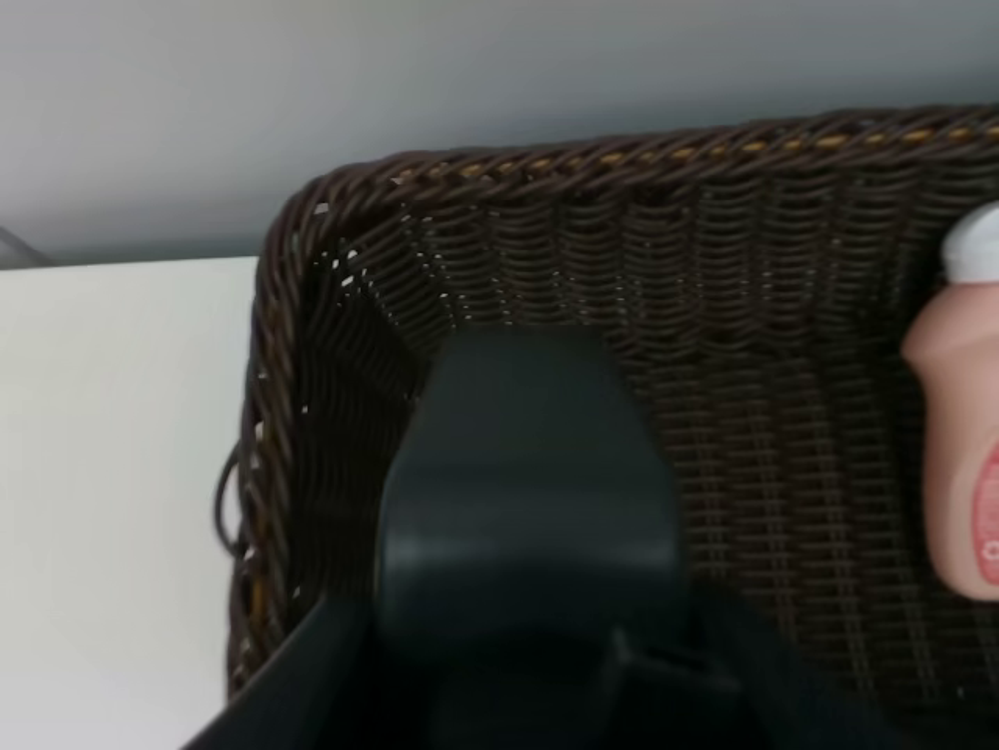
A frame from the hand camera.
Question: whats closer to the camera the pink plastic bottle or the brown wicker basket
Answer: pink plastic bottle

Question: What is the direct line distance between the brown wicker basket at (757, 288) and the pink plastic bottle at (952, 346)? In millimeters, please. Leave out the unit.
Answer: 70

